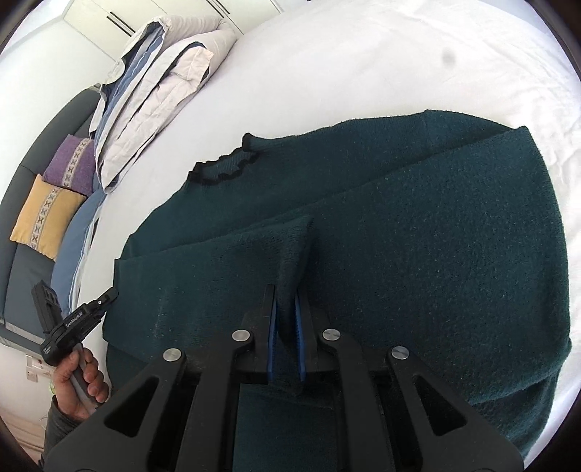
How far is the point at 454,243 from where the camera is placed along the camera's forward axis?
0.103 m

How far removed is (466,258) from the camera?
3.81 inches

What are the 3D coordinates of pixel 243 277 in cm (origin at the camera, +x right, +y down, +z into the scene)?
(-2.9, 3.0, 15.5)

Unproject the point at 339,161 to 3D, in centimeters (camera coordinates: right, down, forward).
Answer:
(4.2, -5.7, 16.5)

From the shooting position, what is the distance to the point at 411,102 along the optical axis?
135 millimetres

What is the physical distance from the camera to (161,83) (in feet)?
1.579

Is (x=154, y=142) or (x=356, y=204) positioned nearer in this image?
(x=356, y=204)

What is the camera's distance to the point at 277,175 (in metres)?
0.193

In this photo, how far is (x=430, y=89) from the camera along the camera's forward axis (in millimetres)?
128

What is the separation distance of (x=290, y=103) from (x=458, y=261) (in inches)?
8.64

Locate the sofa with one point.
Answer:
[22,261]

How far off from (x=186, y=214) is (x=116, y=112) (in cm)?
68.0

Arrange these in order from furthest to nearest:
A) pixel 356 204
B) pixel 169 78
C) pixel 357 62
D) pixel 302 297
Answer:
1. pixel 169 78
2. pixel 357 62
3. pixel 356 204
4. pixel 302 297

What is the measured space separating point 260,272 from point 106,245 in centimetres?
52.3

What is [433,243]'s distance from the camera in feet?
0.361

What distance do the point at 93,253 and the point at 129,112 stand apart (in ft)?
1.573

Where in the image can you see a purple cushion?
(73,165)

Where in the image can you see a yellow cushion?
(45, 212)

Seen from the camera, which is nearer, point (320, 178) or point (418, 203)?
point (418, 203)

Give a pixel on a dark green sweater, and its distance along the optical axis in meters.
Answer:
[418, 225], 0.118 meters

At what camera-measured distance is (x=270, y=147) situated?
0.666ft
